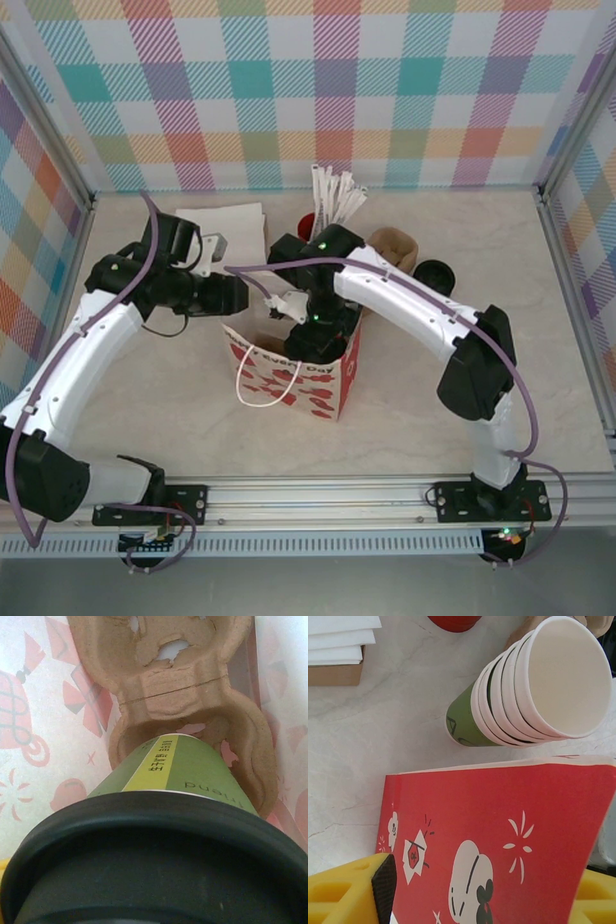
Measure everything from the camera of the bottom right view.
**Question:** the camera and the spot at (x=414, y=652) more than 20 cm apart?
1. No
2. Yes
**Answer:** 2. Yes

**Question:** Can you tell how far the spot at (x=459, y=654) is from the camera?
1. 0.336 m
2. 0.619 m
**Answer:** 1. 0.336 m

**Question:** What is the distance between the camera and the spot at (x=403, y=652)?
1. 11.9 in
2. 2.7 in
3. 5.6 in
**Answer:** 1. 11.9 in

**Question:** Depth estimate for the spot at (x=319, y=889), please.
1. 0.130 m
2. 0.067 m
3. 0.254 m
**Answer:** 2. 0.067 m

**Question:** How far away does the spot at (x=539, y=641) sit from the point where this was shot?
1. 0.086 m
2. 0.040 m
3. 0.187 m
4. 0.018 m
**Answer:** 3. 0.187 m

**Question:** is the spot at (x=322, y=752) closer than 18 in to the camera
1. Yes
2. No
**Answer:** 1. Yes

